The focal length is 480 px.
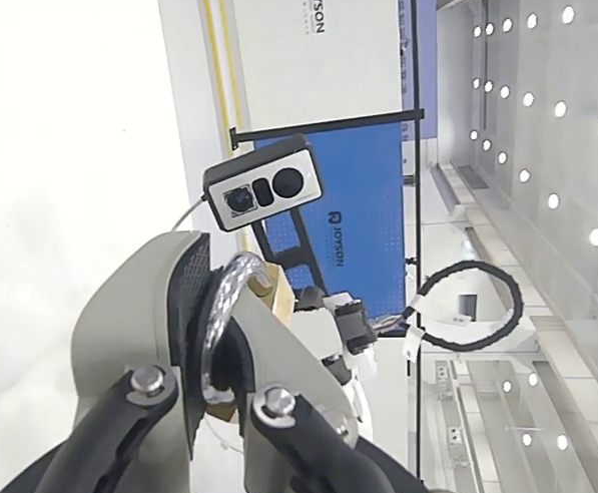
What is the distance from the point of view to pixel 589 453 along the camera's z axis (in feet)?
17.295

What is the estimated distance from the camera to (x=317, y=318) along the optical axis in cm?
24.5

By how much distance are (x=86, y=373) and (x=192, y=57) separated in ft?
9.157

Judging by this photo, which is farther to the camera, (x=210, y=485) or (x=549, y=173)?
(x=549, y=173)

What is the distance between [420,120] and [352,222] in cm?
73.5

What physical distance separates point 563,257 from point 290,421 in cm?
723.2

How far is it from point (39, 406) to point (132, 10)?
16.79 inches

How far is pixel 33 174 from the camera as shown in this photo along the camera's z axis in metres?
0.347

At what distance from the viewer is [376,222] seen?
3.220m

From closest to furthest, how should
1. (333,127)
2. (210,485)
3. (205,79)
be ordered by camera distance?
(210,485) < (205,79) < (333,127)

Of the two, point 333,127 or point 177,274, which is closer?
point 177,274

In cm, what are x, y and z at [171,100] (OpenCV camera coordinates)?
(-16.6, -19.1, 62.5)

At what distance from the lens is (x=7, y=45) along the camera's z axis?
32.4 cm

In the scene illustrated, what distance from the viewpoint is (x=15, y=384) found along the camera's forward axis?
317mm

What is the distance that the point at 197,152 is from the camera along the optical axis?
2675mm

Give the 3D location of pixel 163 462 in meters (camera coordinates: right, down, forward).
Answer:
(-0.026, 0.043, 0.089)

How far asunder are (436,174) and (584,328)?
2.670m

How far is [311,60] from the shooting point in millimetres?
2928

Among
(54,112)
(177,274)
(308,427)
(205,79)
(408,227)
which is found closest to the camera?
(308,427)

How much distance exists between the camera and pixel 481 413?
5.925 metres

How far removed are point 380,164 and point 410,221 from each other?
0.586 metres

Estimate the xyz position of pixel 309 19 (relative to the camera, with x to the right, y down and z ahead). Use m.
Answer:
(0.052, -1.295, 2.856)

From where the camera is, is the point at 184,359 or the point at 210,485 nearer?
the point at 184,359
